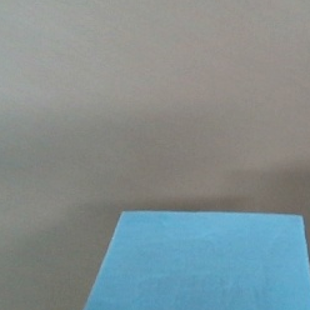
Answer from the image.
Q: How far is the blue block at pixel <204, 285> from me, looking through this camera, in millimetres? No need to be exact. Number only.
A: 131
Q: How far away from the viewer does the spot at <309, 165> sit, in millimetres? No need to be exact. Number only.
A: 205
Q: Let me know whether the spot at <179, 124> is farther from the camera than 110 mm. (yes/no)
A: Yes
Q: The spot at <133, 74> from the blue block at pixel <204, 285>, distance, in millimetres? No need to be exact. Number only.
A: 110
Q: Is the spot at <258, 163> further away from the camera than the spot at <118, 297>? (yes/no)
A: Yes
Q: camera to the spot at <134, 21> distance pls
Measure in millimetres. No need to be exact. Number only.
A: 208
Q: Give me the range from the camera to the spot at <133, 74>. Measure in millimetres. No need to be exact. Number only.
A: 213
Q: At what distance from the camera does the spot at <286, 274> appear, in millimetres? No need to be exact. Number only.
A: 131
